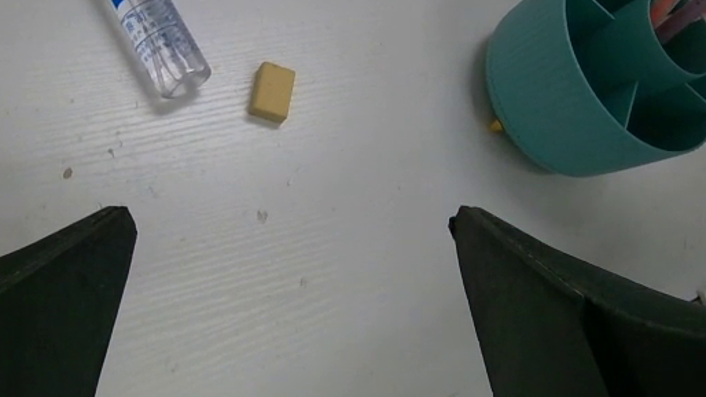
> Does the tan eraser lie to the right of the claw here?
no
> If we drive the gripper forward 30 cm, do the fingertips go past the point where they'd be even with the tan eraser?
yes
